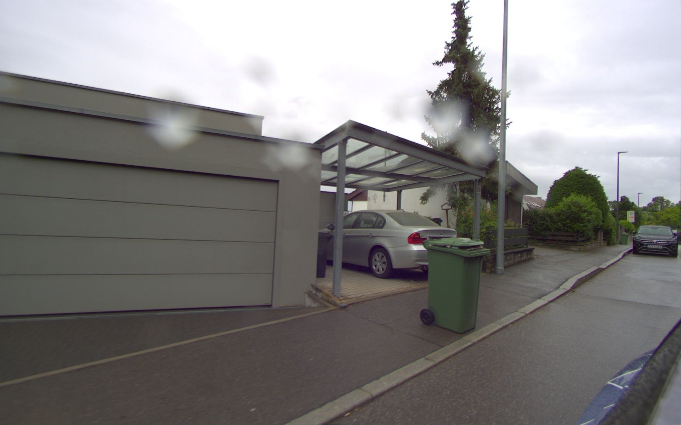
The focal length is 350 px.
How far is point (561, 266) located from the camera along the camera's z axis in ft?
30.9

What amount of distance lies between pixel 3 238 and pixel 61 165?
1169 millimetres

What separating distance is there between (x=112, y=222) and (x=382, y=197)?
1175 cm

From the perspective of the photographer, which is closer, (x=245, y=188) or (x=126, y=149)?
(x=126, y=149)

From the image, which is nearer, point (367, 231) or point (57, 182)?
point (57, 182)

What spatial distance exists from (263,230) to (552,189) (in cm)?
2293

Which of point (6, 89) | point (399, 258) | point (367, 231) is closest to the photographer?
point (6, 89)

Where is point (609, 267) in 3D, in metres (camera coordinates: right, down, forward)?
(8.38, 1.75, 10.77)

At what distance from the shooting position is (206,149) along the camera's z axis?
18.8ft

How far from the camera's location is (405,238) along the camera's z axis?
6.85 m

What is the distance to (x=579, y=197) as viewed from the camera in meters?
17.9

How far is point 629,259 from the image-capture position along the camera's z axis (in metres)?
14.1

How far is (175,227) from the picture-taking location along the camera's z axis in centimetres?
559

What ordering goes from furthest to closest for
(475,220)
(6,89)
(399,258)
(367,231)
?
(475,220) → (367,231) → (399,258) → (6,89)

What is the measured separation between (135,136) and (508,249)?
8750mm

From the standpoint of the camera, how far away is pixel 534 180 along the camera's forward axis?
54.4 ft

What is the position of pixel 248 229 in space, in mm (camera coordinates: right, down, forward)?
(-1499, 343, 6016)

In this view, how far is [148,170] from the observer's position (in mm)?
5456

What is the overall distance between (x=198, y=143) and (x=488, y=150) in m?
9.02

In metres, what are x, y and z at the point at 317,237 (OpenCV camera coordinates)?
(-0.34, 0.51, 6.43)

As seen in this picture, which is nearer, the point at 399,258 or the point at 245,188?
the point at 245,188

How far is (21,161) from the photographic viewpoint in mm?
4843

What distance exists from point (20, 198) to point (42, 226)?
1.47 feet
